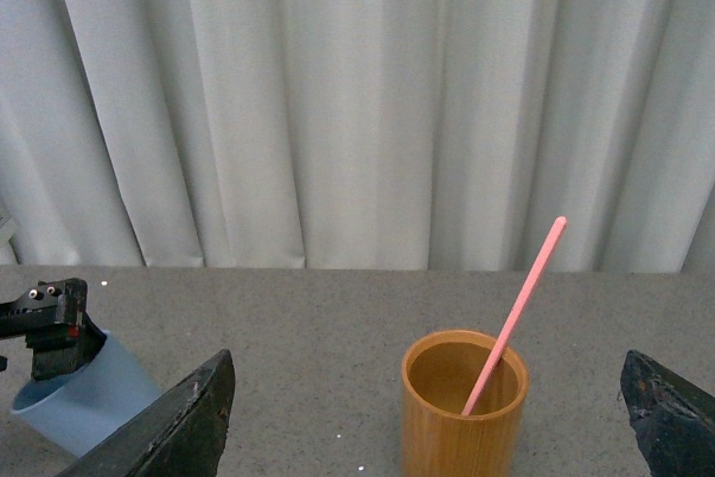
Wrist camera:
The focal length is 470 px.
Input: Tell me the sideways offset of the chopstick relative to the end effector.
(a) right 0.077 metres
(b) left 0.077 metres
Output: a
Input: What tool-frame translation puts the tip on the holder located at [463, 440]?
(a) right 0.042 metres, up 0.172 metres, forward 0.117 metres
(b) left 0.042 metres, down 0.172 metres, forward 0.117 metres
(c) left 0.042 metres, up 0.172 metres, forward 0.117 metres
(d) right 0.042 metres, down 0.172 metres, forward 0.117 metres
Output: d
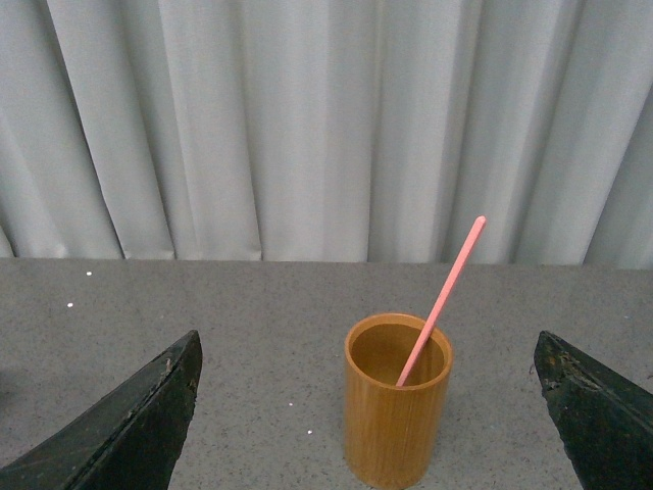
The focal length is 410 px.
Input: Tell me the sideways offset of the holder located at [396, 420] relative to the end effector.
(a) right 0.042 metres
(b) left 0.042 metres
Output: a
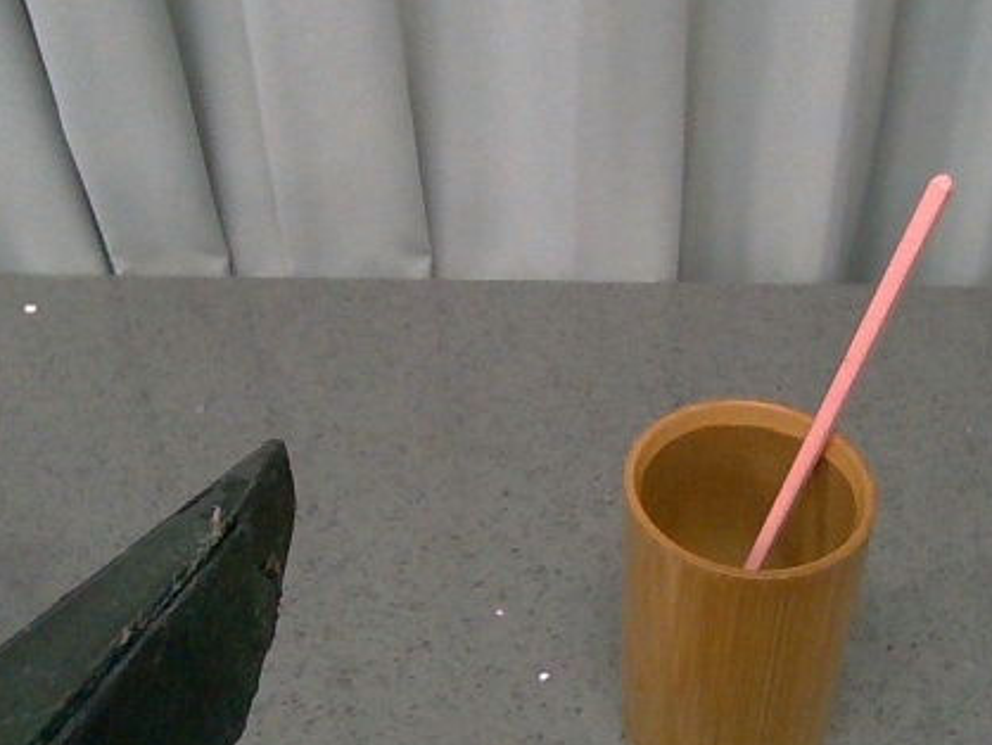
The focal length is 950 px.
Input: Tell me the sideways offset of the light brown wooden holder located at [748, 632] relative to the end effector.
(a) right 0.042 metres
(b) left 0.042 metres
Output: a
